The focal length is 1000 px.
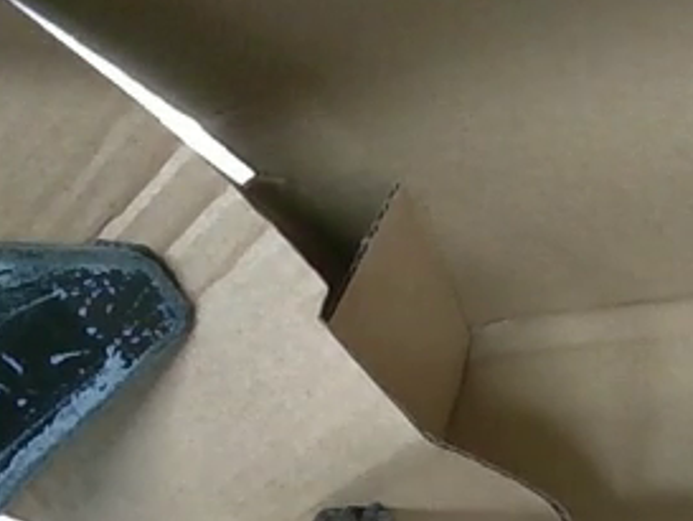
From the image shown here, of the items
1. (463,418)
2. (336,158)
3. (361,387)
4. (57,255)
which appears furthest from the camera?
(463,418)

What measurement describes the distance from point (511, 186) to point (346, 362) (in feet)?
0.14

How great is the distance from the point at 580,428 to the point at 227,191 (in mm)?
85

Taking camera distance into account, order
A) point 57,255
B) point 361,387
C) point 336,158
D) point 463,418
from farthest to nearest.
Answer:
point 463,418 > point 336,158 > point 361,387 > point 57,255

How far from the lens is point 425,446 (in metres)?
0.14

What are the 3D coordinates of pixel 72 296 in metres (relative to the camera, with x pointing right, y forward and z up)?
(-0.032, 0.119, -0.004)

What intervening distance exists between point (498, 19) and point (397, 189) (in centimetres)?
3.8

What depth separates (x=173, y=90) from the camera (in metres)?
0.15

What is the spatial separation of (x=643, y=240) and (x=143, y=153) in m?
0.08

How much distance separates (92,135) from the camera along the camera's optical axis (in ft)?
0.40

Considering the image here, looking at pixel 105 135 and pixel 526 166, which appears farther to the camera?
pixel 526 166

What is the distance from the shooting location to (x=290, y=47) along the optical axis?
14.0 cm

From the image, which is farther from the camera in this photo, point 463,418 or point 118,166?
point 463,418

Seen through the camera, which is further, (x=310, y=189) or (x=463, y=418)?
(x=463, y=418)

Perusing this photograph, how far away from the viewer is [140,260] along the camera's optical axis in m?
0.12

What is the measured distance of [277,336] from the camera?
13.7 centimetres

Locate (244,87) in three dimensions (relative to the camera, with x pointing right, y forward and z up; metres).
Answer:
(-0.014, 0.148, 0.024)

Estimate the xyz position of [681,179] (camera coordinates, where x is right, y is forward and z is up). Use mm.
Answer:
(49, 150, 12)

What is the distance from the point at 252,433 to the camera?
5.54 inches

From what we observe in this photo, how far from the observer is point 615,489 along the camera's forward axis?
0.17 m

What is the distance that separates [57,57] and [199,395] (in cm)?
4.8

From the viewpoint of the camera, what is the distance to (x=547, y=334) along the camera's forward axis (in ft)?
0.62
